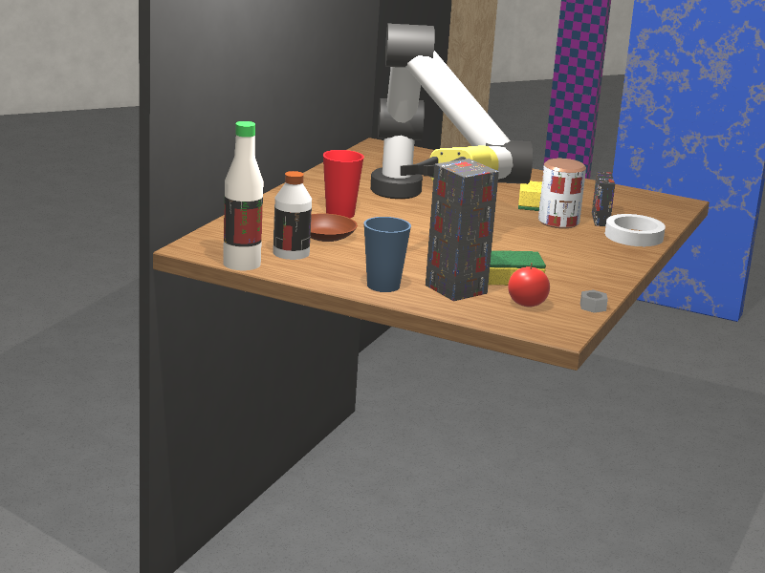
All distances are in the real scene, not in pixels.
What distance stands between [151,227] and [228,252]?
0.14 meters

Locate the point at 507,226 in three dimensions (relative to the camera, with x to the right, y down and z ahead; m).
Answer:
(0.220, -0.105, 2.566)

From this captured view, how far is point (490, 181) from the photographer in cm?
218.7

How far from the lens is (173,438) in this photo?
253.6 centimetres

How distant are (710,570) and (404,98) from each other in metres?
1.06

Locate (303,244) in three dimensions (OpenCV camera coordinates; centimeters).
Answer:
(-12.7, -6.9, 235.0)

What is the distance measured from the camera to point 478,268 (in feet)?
7.33

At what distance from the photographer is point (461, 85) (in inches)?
97.93

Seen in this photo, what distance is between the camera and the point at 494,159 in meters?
2.42

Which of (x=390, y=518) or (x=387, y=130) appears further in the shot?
(x=390, y=518)

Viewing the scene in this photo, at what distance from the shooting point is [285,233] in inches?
91.98

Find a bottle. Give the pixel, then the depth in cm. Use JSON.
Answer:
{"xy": [293, 219], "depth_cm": 232.5}

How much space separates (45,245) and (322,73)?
162.6 centimetres

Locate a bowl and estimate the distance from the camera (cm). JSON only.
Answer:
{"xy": [331, 227], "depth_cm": 248.8}

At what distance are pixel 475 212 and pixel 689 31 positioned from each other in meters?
1.75

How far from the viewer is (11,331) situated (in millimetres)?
3573

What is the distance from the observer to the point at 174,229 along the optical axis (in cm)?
238.9

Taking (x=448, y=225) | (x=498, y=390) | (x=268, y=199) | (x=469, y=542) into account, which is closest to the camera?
(x=448, y=225)

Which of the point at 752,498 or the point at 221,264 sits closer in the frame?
the point at 221,264
